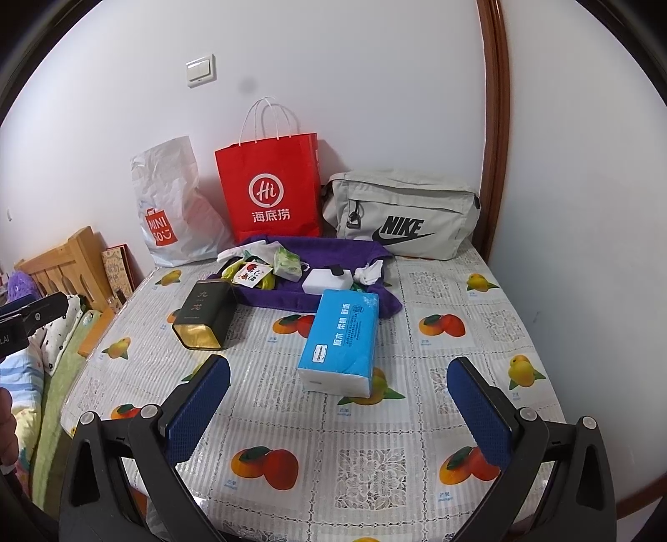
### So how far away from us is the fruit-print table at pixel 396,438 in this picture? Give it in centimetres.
That's 26.5 centimetres.

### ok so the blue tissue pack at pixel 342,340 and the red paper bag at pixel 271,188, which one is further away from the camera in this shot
The red paper bag sits farther back.

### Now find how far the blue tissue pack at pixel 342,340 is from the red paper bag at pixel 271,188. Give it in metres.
I'd say 0.409 metres.

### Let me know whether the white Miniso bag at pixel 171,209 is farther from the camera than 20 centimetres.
yes

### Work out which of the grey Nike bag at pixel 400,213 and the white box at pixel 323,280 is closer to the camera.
The white box is in front.

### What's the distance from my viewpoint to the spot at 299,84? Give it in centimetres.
About 50.3 centimetres from the camera.

